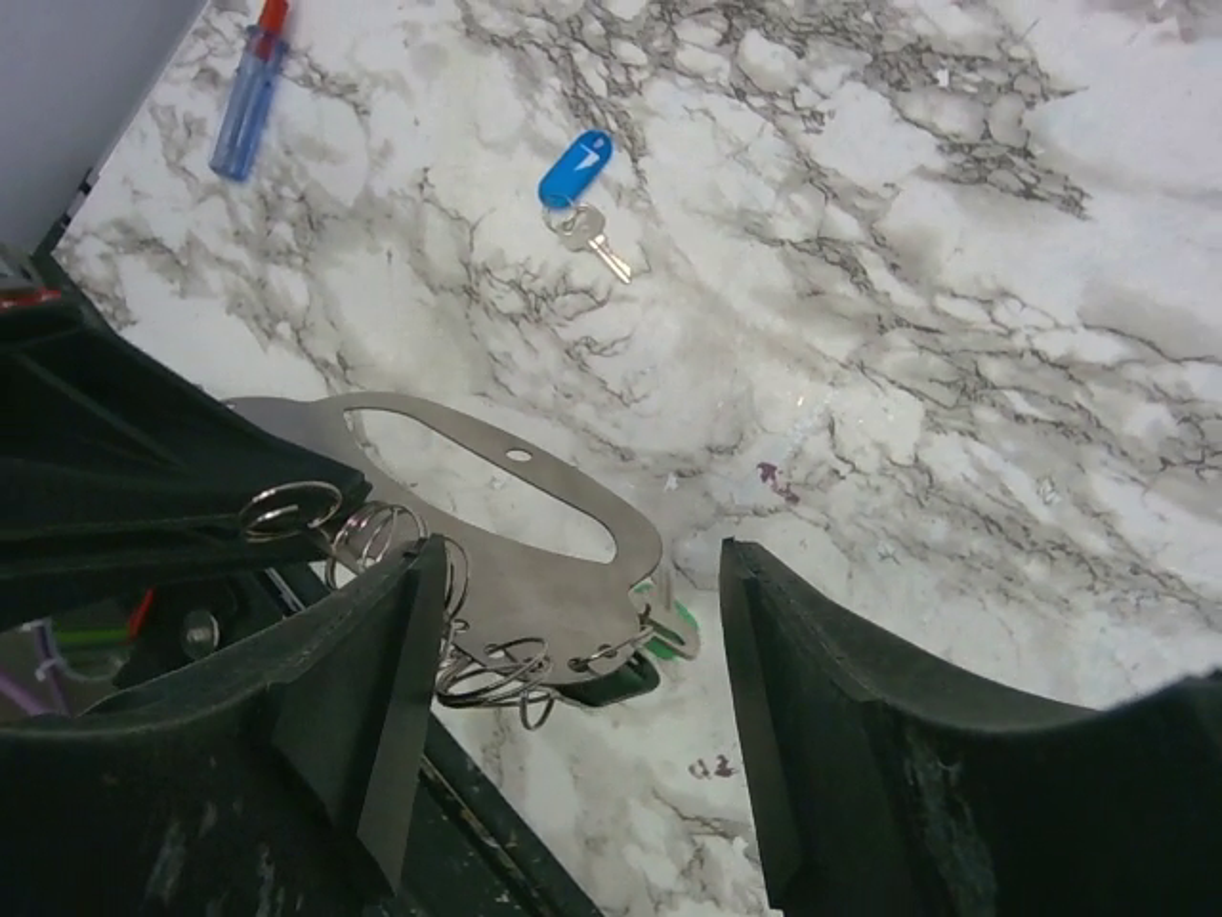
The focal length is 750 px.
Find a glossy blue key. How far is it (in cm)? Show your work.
Pixel: (587, 157)
Endpoints: (544, 206), (606, 134)
Apparent size = √((606 − 544)² + (206 − 134)²) = 95 px
Actual size ≈ 5.0 cm
Depth = focal length × actual size ÷ apparent size = 750 × 5.0 ÷ 95 = 39.5 cm
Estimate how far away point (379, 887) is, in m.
0.101
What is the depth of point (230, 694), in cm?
7.5
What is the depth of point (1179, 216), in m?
0.299
